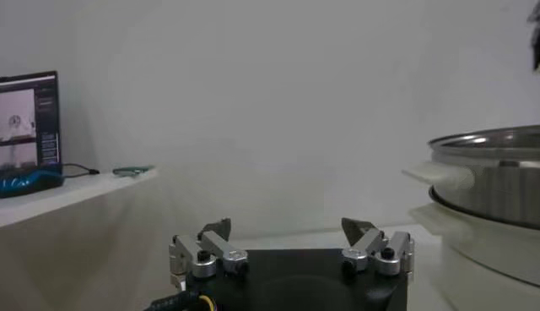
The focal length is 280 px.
Check which of the point at (21, 264) and the point at (449, 74) is farther from the camera.
point at (21, 264)

Depth-wise, which is further back, the point at (427, 176) or the point at (231, 216)?
point at (231, 216)

camera to the point at (292, 127) distance pls
Give it in mm. Leave out the unit.
665

Let me know the depth of the point at (128, 126). Give it in mm. Leave out the unit.
708

Is the point at (79, 88) less than 290 millimeters from the camera?
No.

Distance between the point at (292, 127) and the point at (427, 176) please
Give it in mm. Leave out the unit.
392

Let me check the distance from the point at (231, 216) to the point at (449, 74). Give it in mm. Leave out the unit.
602

